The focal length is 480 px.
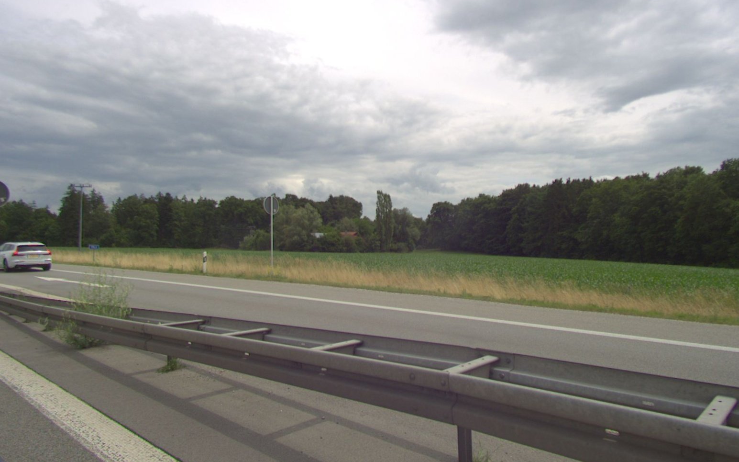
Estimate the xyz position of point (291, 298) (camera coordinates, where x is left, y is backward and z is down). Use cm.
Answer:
(207, -1269, 175)

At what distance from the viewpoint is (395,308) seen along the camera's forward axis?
11.0 meters

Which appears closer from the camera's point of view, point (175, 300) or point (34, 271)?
point (175, 300)

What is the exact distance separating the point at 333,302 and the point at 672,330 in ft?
23.3

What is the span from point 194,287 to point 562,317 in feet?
38.5

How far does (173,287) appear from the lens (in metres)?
15.8

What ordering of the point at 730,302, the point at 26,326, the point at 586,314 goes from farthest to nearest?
the point at 730,302 > the point at 586,314 > the point at 26,326

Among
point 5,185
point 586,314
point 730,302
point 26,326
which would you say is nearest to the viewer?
point 26,326

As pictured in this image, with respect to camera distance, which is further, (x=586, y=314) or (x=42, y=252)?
(x=42, y=252)

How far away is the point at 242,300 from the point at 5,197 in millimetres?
7186

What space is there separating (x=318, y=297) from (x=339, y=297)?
2.14 ft

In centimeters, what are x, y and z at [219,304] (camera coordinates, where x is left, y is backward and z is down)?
(359, -1151, 171)

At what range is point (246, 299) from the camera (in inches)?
486

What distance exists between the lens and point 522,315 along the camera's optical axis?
967 centimetres

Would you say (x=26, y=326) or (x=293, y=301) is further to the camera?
(x=293, y=301)

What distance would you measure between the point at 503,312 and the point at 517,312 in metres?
0.32

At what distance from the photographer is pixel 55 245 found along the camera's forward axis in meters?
22.9

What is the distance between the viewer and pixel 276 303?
11633 mm

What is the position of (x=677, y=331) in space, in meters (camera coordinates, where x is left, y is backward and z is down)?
(-5.21, -8.00, 1.65)

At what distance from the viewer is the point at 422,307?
10.9 m

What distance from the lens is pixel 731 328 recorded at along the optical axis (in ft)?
27.1

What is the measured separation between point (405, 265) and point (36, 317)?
46.3 meters

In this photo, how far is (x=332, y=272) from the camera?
113 feet
